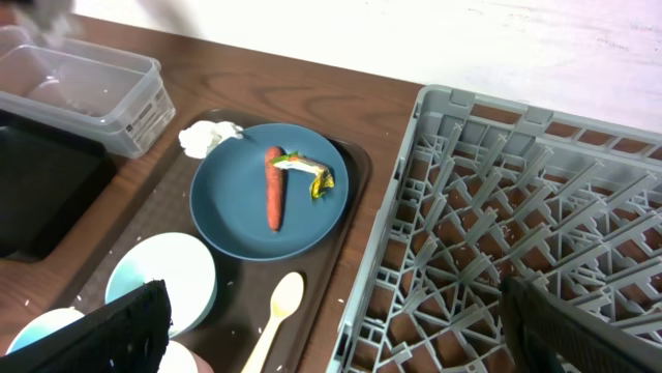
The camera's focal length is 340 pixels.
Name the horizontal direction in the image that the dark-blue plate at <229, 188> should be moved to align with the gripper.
right
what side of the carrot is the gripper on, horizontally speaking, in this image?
right
